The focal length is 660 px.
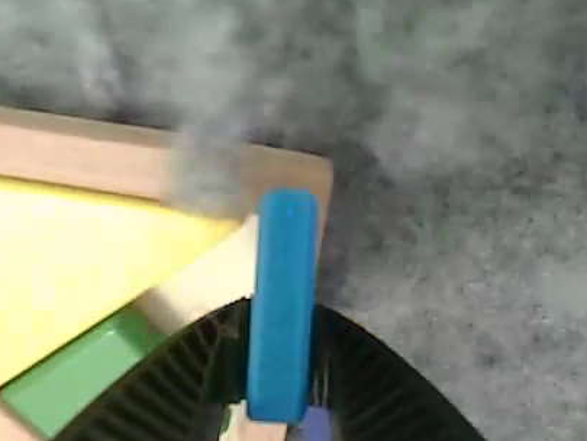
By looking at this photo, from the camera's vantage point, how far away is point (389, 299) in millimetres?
139

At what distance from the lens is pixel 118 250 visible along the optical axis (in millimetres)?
126

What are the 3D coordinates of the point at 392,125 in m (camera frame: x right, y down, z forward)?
(0.018, -0.018, 0.121)

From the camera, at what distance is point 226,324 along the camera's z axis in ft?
0.379

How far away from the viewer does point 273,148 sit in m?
0.121

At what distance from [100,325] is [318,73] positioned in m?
0.067

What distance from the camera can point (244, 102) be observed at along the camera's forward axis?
4.73 inches

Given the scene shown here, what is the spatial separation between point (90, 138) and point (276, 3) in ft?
0.131

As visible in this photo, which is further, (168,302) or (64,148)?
(168,302)

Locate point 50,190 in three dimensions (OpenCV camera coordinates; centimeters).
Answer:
(-4.4, -0.5, 12.1)

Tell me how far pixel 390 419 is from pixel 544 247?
5.6 cm

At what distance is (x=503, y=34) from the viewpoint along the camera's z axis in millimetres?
113

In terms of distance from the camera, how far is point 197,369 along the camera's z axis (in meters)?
0.105

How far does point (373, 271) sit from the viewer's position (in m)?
0.136

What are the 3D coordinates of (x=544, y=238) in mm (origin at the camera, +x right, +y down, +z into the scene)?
(50, 4, 130)

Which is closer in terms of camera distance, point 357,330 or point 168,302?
point 357,330

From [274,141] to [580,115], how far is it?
0.183ft

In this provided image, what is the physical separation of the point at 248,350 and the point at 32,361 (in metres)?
0.052

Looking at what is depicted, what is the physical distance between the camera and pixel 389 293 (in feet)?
0.453

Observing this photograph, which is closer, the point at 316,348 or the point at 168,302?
the point at 316,348

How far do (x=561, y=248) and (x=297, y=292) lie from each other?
0.188 feet
